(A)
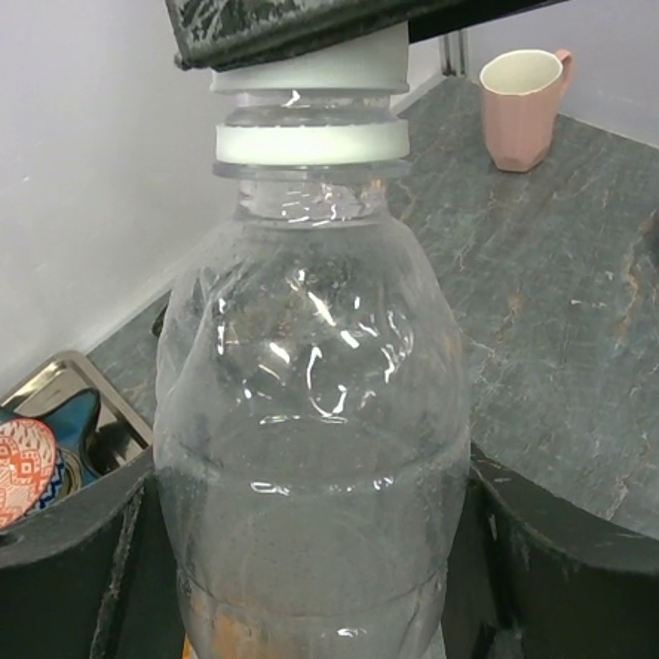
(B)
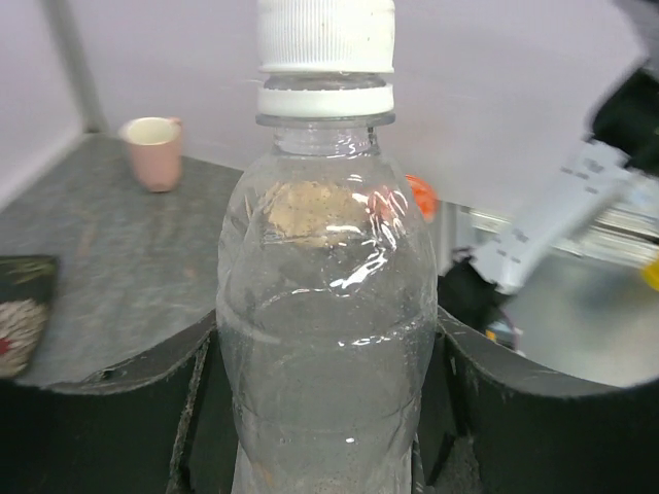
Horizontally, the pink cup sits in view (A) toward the right.
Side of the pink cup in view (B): left.
